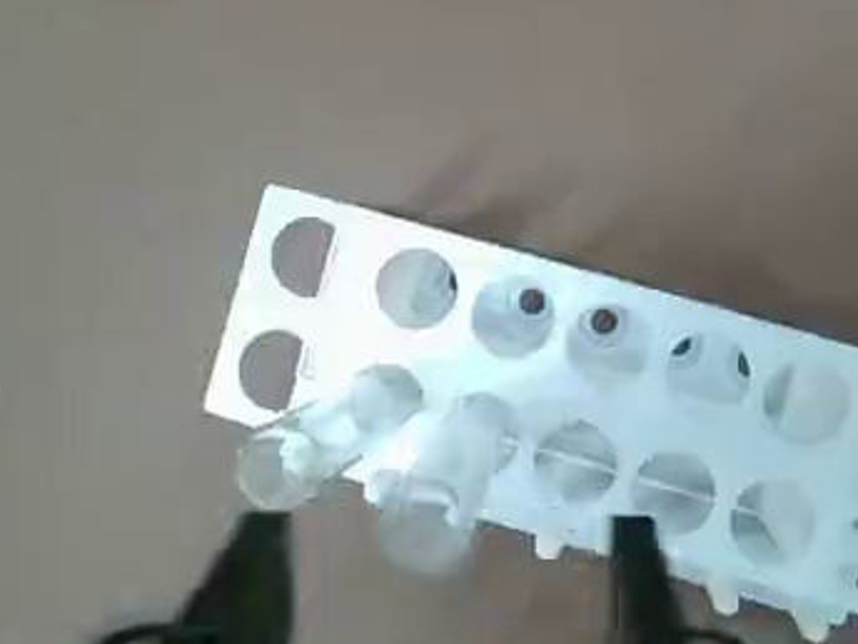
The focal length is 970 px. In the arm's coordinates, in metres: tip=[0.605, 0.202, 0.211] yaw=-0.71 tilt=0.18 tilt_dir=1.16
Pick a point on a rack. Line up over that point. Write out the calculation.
Rack: at (609, 418)
Where the gripper would land: (502, 441)
Offset right in the image ≈ 0.030 m
Offset up in the image ≈ 0.006 m
Image right, in the arm's axes = (cos(yaw), sin(yaw)) = (cos(-0.71), sin(-0.71)) = (0.758, -0.652)
Image up, in the arm's axes = (-sin(yaw), cos(yaw)) = (0.652, 0.758)
Move = offset right × image right + offset up × image up = 0.030 × (0.758, -0.652) + 0.006 × (0.652, 0.758) = (0.027, -0.015) m
Target = tip + move = (0.605, 0.202) + (0.027, -0.015) = (0.632, 0.187) m
Length of the move = √(0.027² + (-0.015)²) = 0.031 m
Lined up already (within 0.02 m)? 0.031 ≥ 0.02, so no
